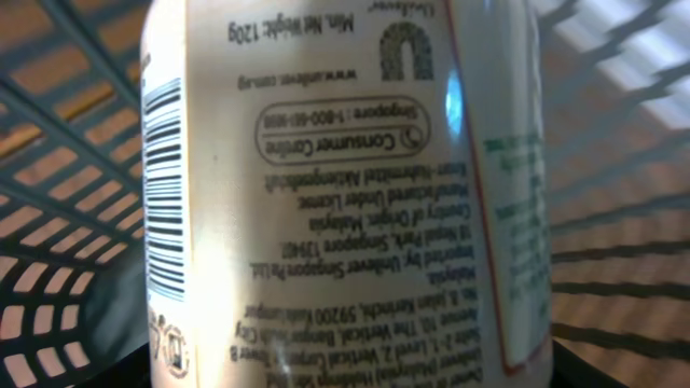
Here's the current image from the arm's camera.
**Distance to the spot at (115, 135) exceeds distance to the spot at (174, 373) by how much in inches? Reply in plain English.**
I'd say 5.1 inches.

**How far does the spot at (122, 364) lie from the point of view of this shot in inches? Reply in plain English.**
Close to 2.4 inches.

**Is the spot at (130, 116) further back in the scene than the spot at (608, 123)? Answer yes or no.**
No

